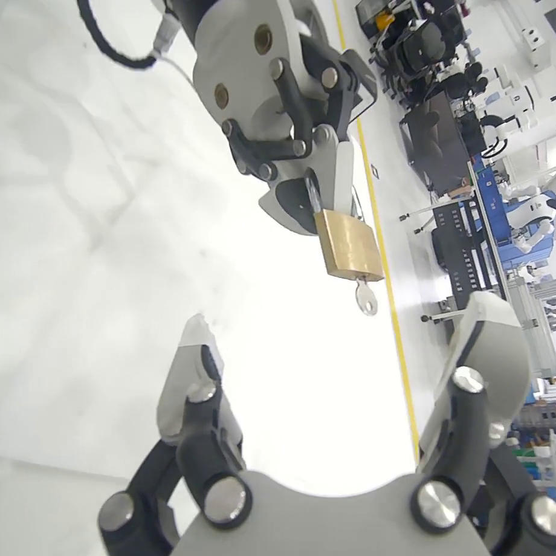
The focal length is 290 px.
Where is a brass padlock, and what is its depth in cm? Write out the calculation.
Location: (350, 243)
Endpoints: (341, 213), (358, 280)
Size in the image = sqrt((358 - 341)**2 + (280 - 213)**2) = 69 px
Physical size ~ 3.7 cm
Depth = focal length * physical size / size in the image = 290 * 3.7 / 69 = 15.6 cm
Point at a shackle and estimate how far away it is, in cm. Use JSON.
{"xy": [310, 187], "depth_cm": 15.4}
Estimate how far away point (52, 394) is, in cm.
18.6
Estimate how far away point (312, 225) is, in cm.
15.9
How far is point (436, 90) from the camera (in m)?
3.861
